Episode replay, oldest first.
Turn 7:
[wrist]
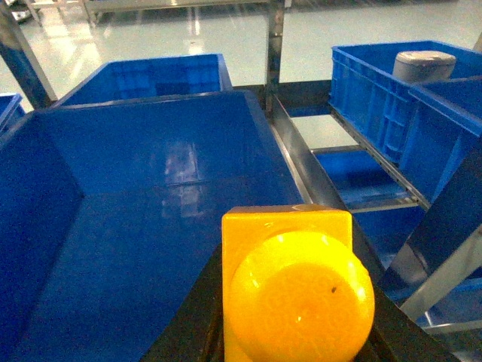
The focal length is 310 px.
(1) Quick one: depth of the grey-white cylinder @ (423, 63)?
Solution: About 76.3 cm.
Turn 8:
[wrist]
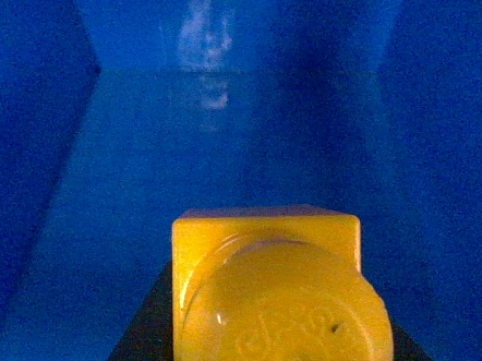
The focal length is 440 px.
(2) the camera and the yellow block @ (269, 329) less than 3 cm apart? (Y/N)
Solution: N.
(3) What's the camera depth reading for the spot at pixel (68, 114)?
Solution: About 41.0 cm.
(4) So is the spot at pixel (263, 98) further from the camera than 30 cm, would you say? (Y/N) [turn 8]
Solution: Y.
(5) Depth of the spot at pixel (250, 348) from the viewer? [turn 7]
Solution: About 6.2 cm.
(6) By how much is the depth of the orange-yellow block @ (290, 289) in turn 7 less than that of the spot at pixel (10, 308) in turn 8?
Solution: 25.4 cm.
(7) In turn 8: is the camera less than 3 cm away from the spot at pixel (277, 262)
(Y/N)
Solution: N.
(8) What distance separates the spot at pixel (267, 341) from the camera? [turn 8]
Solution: About 6.1 cm.
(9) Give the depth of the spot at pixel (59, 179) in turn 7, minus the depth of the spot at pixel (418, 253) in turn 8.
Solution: 15.2 cm.
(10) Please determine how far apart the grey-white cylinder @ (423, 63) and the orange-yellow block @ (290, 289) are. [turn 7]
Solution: About 89.5 cm.
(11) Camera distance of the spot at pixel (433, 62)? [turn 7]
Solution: About 75.7 cm.
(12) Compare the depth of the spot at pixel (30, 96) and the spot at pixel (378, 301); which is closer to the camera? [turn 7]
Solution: The spot at pixel (378, 301).
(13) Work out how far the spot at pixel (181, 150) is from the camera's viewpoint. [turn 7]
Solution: About 54.5 cm.
